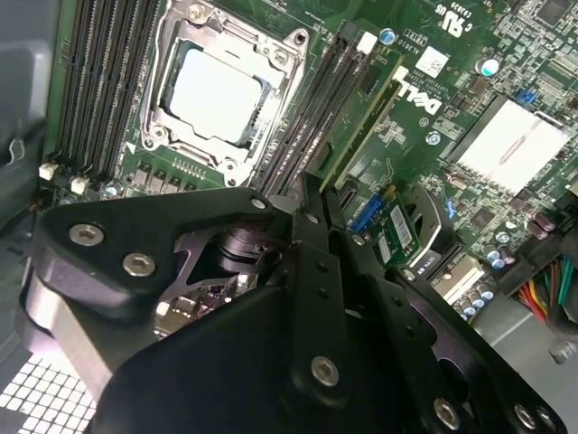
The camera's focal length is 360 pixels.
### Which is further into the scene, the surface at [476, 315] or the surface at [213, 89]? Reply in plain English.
The surface at [476, 315] is the more distant one.

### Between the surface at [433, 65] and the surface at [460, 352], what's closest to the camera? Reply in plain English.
The surface at [460, 352], it seems.

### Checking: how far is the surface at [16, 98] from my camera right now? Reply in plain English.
I'd estimate 7.6 inches.

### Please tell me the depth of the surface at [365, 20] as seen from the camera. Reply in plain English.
That's 7.0 inches.

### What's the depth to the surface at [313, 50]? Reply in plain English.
Close to 7.3 inches.

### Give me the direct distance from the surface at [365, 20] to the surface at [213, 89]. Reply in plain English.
About 3.4 inches apart.

